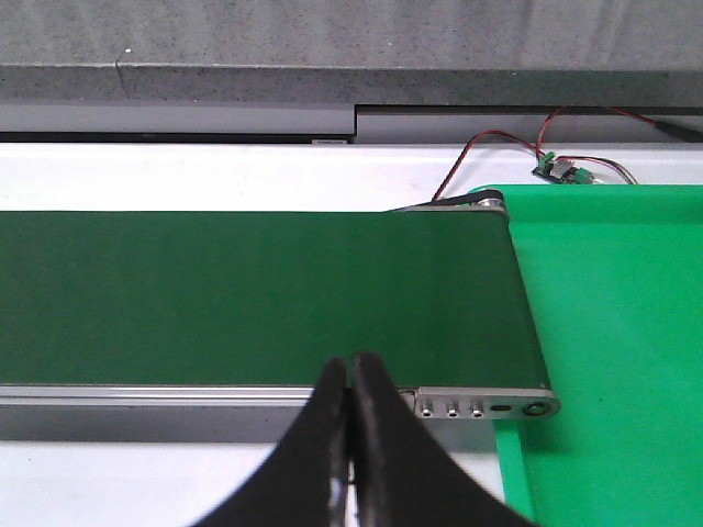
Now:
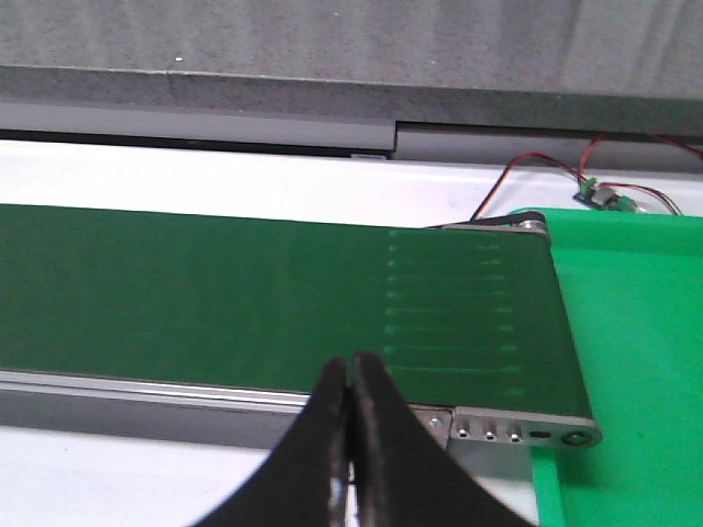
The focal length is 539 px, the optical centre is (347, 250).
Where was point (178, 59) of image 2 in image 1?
[127, 51]
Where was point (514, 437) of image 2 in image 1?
[476, 412]
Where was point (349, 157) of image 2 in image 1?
[310, 143]
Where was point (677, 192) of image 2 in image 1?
[632, 162]
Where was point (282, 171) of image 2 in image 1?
[243, 161]
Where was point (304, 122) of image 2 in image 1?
[263, 109]
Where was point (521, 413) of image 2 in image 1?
[482, 389]
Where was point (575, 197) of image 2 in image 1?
[533, 171]
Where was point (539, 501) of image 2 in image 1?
[504, 471]
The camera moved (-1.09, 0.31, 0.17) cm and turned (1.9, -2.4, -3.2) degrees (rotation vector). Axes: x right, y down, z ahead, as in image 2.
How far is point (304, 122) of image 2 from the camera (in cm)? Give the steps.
In image 1: (263, 109)
Lens distortion: small
Corrected for the turn = (263, 109) rotated by (-1.9, 2.4, 3.2) degrees = (294, 125)
Parallax in x = 294 − 304 = -10 px
Pixels from centre = 294 − 347 = -53 px
Depth = (focal length × move right − pixels from centre × move ahead) ÷ parallax = (539 × (-1.09) − (-53) × 0.17) ÷ (-10) = (-587.51 − (-9.01)) ÷ (-10) = -578.5 ÷ (-10) = 57.9 cm
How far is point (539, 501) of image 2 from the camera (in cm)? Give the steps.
In image 1: (504, 471)
Lens distortion: small
Corrected for the turn = (504, 471) rotated by (-1.9, 2.4, 3.2) degrees = (518, 505)
Parallax in x = 518 − 539 = -21 px
Pixels from centre = 518 − 347 = 171 px
Depth = (focal length × move right − pixels from centre × move ahead) ÷ parallax = (539 × (-1.09) − 171 × 0.17) ÷ (-21) = (-587.51 − 29.07) ÷ (-21) = -616.58 ÷ (-21) = 29.4 cm
